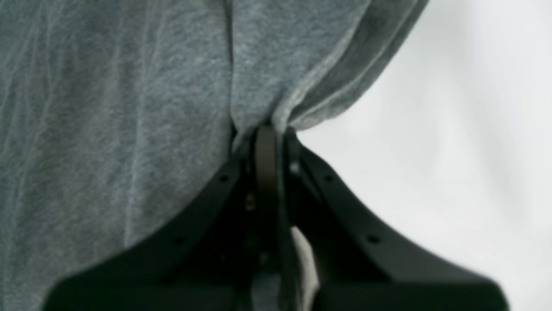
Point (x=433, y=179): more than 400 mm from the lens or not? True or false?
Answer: false
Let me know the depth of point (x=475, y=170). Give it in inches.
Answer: The camera is 6.6 in from point (x=475, y=170).
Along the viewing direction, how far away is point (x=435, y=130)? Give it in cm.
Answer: Its depth is about 16.9 cm.
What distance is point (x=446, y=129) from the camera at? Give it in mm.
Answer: The camera is 169 mm from point (x=446, y=129).
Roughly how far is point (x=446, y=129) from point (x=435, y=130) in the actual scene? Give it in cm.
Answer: About 0.8 cm, straight-line.
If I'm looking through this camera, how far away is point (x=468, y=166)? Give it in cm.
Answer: 16.8 cm, roughly.
